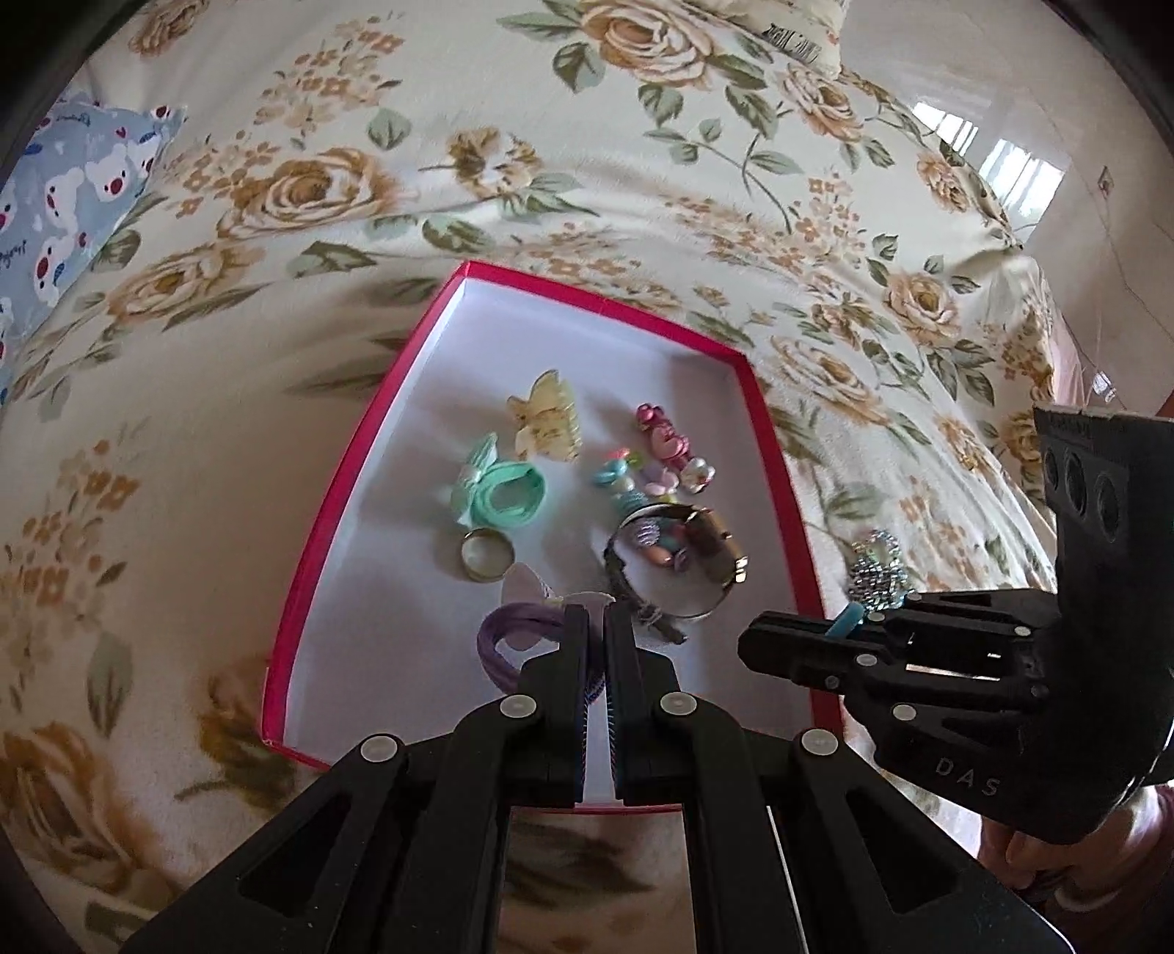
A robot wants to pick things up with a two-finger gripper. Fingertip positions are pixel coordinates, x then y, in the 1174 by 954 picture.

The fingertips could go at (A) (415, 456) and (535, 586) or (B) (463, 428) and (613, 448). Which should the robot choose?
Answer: B

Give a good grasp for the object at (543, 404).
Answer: [[497, 404], [551, 533]]

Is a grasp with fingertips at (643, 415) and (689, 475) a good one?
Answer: No

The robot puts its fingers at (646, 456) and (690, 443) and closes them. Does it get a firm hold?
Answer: Yes

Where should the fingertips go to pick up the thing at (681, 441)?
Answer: [[629, 450], [698, 440]]

